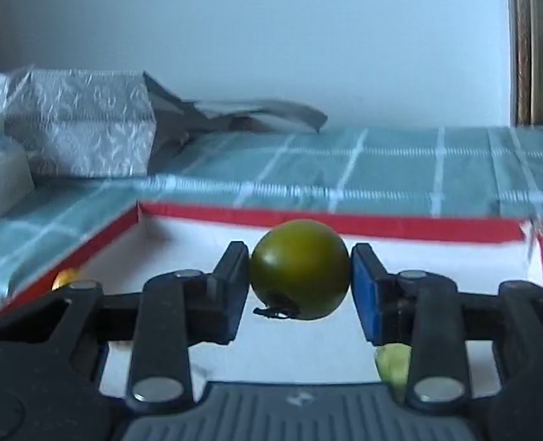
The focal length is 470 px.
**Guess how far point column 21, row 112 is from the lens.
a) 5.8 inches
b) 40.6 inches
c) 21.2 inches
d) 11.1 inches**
c)

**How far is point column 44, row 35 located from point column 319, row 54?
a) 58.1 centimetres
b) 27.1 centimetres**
a)

